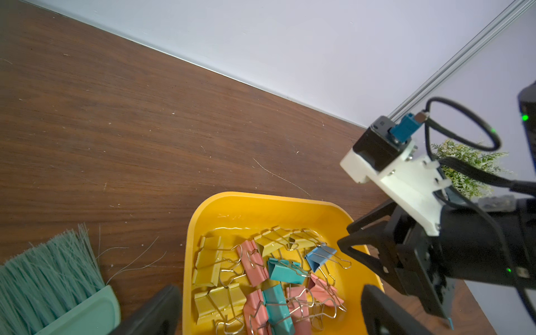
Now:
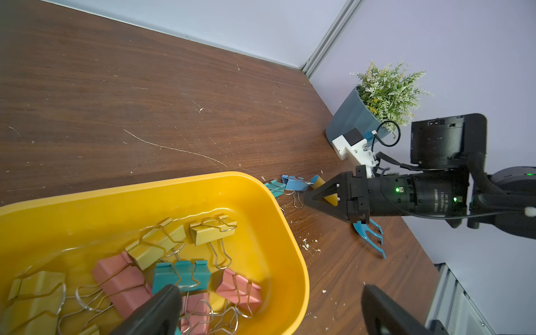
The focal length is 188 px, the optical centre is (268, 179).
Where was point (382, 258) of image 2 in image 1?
[448, 327]
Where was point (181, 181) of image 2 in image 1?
[300, 201]
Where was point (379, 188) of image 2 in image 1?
moved
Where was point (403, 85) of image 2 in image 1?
[482, 160]
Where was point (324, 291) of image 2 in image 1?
hidden
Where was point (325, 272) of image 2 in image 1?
hidden
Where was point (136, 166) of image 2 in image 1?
[259, 184]
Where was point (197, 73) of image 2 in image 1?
[295, 124]
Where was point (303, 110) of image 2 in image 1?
hidden
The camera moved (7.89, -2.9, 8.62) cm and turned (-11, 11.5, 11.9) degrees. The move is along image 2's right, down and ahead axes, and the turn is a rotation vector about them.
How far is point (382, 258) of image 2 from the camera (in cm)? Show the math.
Match in image 1: (448, 327)
Lens distortion: small, but non-square pixels can throw off triangulation
Depth by eye: about 39.4 cm
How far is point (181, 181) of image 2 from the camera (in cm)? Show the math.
Match in image 1: (300, 201)
Lens distortion: small
Without the rotation = (300, 201) rotated by (11, -11.5, -11.9) degrees = (262, 162)
Disparity in x = 262 - 181 = 81 px
Pixels from centre = 262 - 268 = -6 px
Depth = (focal length * move right - pixels from centre * move ahead) / disparity = (188 * 7.89 - (-6) * 8.62) / 81 = (1483.32 - (-51.72)) / 81 = 1535.04 / 81 = 19.0 cm
